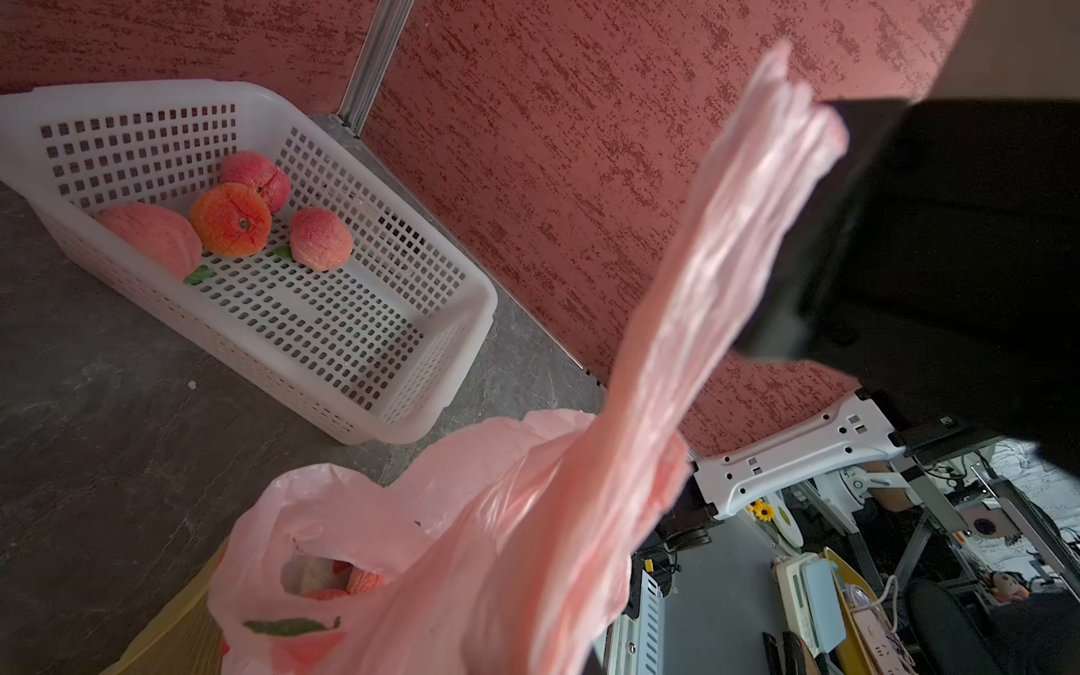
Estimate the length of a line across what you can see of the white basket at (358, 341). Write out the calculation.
Actual span: about 25.8 cm
Edge pixels: (172, 327), (312, 121)
Apparent span = sqrt((312 - 172)^2 + (327 - 121)^2) = 249 px
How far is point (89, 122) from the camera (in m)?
0.29
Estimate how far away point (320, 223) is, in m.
0.41
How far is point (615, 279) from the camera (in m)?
0.72
